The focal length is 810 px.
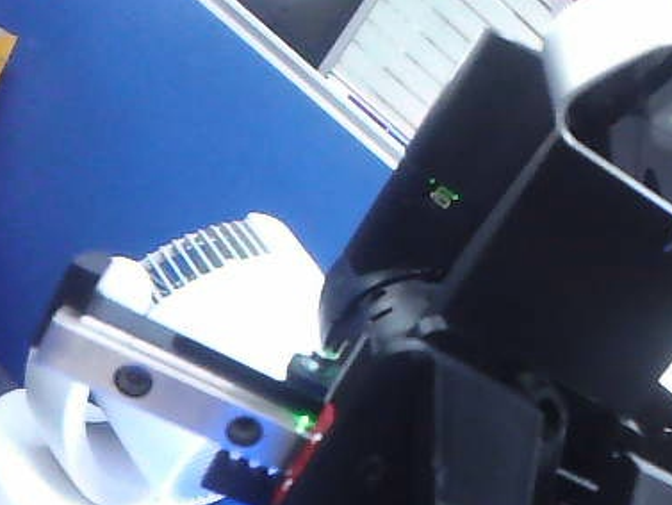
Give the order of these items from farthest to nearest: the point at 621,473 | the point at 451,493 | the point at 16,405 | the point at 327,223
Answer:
the point at 327,223, the point at 16,405, the point at 621,473, the point at 451,493

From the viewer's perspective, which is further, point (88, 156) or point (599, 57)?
point (88, 156)

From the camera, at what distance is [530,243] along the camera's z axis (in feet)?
0.477

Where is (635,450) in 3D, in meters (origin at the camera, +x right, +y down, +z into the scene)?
(0.060, 0.039, 0.155)

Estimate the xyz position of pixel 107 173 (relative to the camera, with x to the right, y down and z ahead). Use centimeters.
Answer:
(-20.4, -6.9, 76.9)

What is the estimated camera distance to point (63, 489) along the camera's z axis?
612 millimetres

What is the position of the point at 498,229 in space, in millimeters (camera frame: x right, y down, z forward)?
(30, -4, 146)

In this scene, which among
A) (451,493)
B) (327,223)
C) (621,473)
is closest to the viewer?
(451,493)

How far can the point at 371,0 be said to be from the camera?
818 millimetres

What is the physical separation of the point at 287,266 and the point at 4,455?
246mm

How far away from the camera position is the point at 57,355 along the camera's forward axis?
13.8 centimetres

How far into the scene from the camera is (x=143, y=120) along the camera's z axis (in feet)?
2.499

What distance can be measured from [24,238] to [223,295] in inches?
11.70

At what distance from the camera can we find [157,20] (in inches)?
29.75

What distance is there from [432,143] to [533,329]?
0.085 metres

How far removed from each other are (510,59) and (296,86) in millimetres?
543

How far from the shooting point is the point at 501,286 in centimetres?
14.9

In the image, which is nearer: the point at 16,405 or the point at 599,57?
the point at 599,57

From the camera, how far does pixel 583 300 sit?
148mm

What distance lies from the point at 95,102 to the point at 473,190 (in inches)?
24.35

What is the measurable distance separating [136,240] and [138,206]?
0.101 feet

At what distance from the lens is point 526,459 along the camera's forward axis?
13.1 cm

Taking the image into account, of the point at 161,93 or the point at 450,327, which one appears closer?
the point at 450,327
